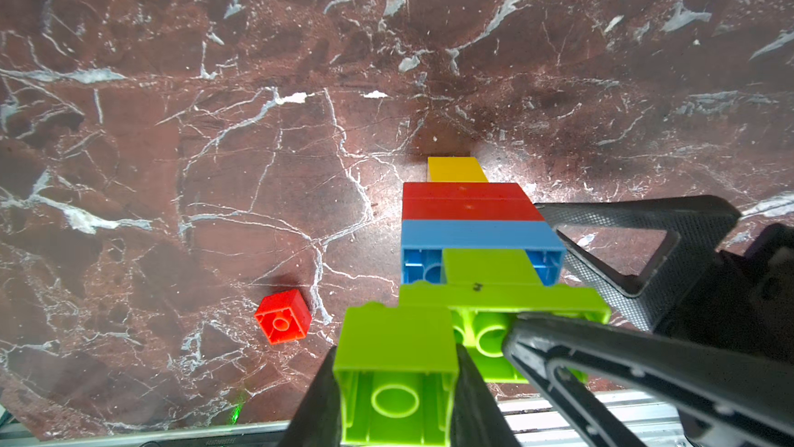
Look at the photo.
Want to know: the small lime-green lego brick seen at [395, 363] or the red lego brick seen at [283, 316], nearer the gripper tips?
small lime-green lego brick
